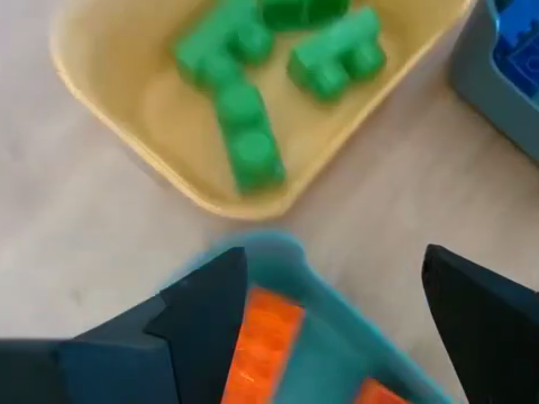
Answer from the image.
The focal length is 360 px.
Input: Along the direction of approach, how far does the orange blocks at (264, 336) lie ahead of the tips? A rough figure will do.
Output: 3 inches
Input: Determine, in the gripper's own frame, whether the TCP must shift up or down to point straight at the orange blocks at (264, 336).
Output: down
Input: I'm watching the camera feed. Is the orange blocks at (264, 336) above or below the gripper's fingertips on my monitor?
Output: below
